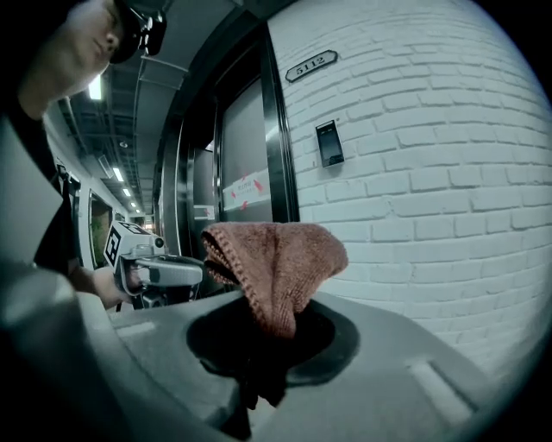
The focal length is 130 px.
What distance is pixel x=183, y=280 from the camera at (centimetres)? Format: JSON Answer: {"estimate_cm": 14.4}
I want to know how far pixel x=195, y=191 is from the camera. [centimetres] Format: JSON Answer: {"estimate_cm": 174.9}
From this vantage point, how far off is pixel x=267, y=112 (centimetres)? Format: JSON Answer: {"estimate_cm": 49.3}
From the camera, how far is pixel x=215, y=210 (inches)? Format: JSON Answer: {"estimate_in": 46.8}
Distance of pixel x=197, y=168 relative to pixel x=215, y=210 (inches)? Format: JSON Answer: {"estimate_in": 43.9}
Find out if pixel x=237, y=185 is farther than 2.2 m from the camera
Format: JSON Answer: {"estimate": false}
